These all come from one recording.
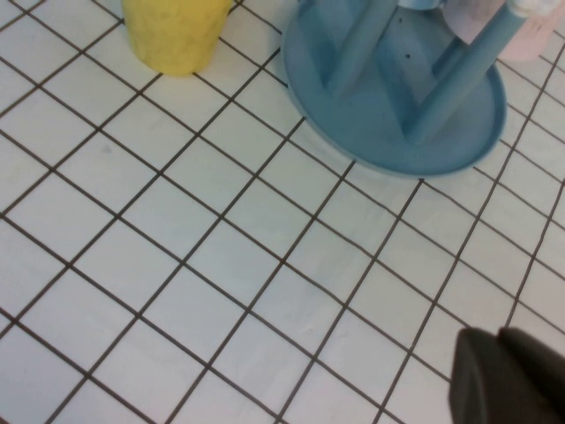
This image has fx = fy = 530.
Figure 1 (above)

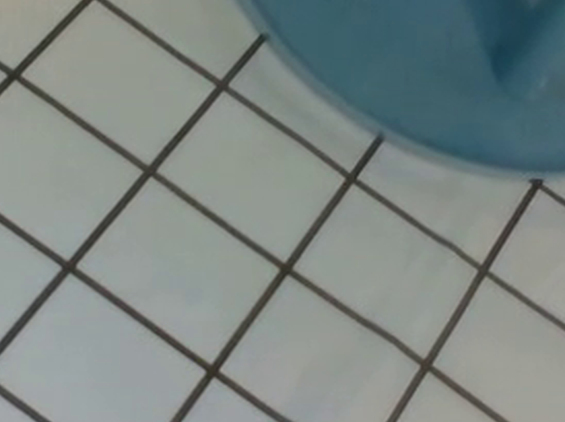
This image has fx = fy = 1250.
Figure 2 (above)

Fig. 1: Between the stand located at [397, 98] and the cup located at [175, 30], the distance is 18.1 cm.
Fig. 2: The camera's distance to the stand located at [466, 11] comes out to 42.6 cm.
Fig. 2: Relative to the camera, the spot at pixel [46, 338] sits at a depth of 32.8 cm.
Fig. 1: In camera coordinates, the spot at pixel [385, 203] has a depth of 38.0 cm.
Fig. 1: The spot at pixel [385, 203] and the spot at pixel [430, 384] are 12.5 cm apart.
